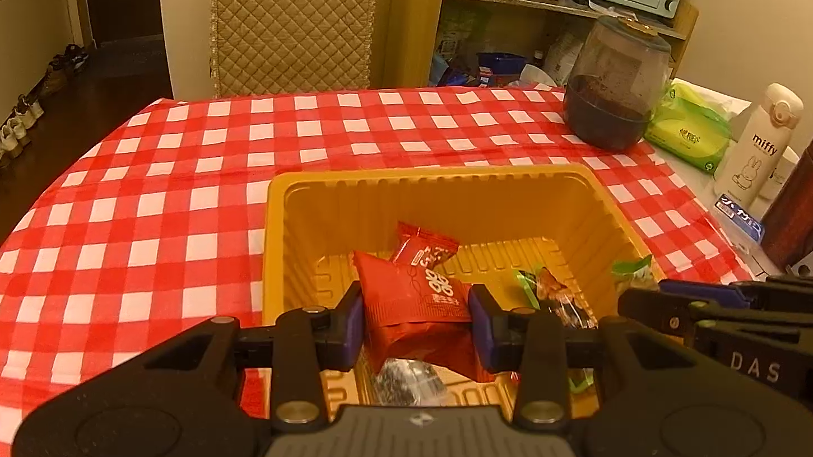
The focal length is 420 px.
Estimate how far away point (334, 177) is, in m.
0.305
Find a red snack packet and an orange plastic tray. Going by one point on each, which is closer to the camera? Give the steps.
Red snack packet: at (426, 250), depth ≈ 30.0 cm
Orange plastic tray: at (548, 217), depth ≈ 36.4 cm
Compare the depths: 30.0 < 36.4
Closer to the camera: red snack packet
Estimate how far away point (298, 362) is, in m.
0.076
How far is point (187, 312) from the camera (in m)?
0.261
